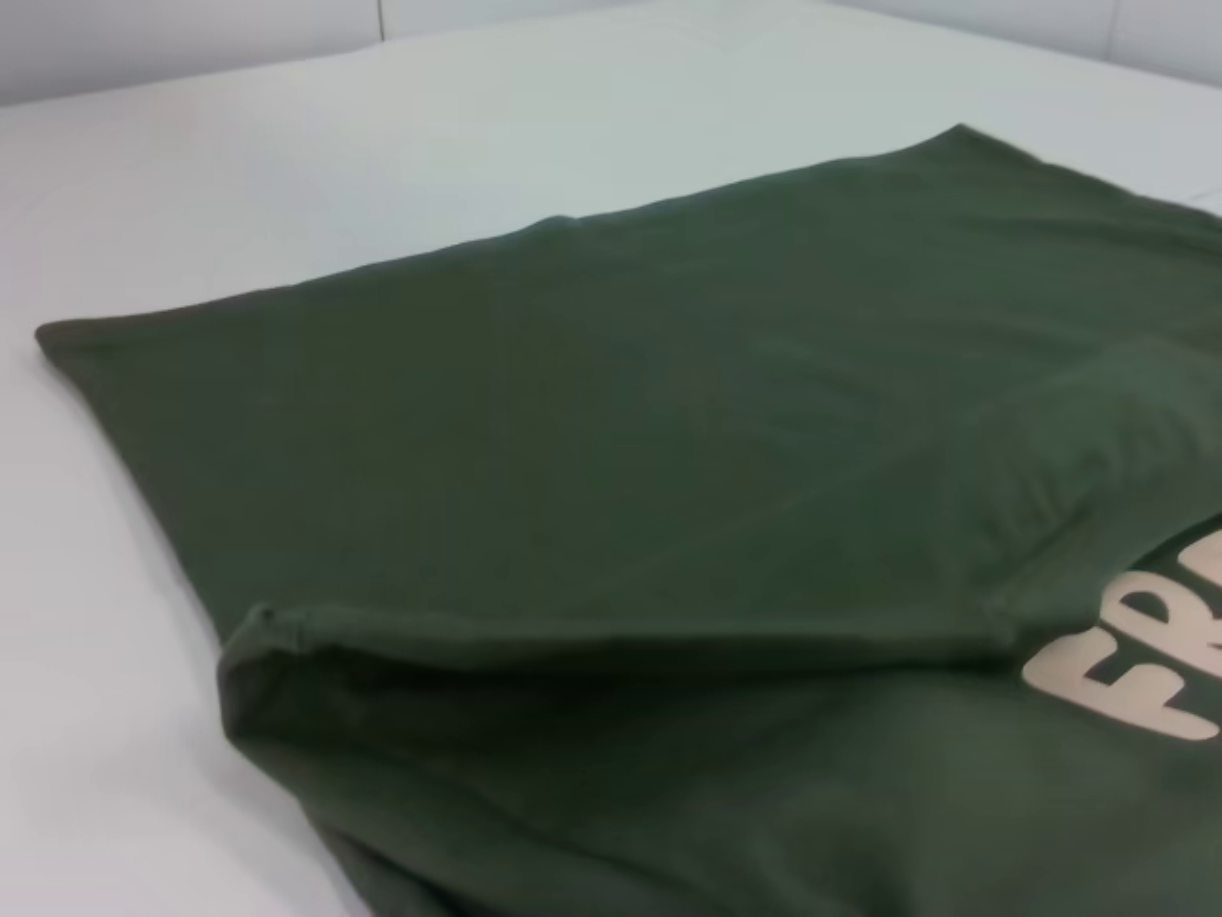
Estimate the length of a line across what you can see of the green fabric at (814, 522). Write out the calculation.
Real span ≈ 31.3 cm
Opposite edges: (161, 522), (1198, 522)
Span in the image = 1198 − 161 = 1037 px
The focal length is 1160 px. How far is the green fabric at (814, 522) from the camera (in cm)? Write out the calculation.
Depth = focal length × real span / span in the image = 1160 × 31.3 / 1037 = 35.0 cm
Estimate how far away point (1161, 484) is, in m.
0.37
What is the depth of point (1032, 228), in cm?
57.1
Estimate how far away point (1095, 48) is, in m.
0.89
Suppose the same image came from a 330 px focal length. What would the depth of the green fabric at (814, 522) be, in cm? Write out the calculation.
Depth = focal length × real span / span in the image = 330 × 31.3 / 1037 = 10.0 cm
